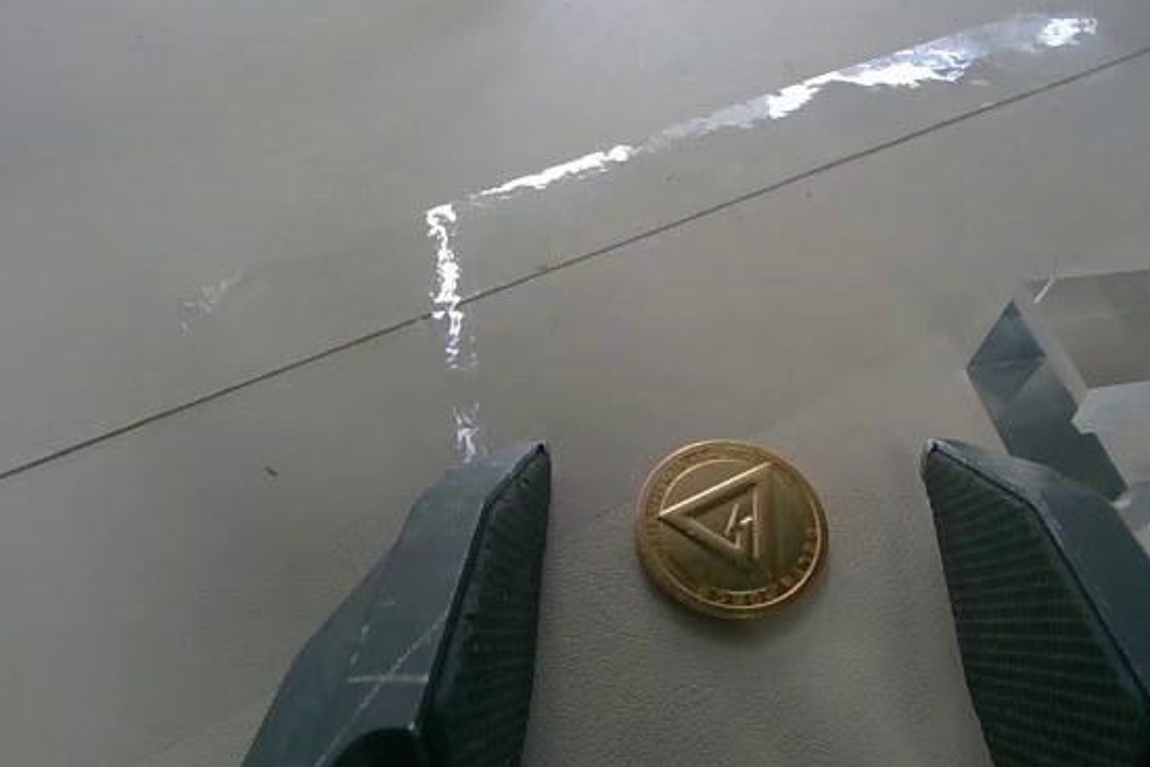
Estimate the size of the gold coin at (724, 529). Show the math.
Physical size ≈ 2.6 cm
Edge pixels: (636, 529), (826, 529)
Apparent size = 826 − 636 = 190 px
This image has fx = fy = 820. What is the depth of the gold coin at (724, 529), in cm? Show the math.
Depth = focal length × physical size ÷ apparent size = 820 × 2.6 ÷ 190 = 11.2 cm
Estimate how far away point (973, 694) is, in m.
0.095
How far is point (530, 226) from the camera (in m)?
0.137
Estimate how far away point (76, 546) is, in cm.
9.7
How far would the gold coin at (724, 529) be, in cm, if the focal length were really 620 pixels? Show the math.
Depth = focal length × physical size ÷ apparent size = 620 × 2.6 ÷ 190 = 8.5 cm
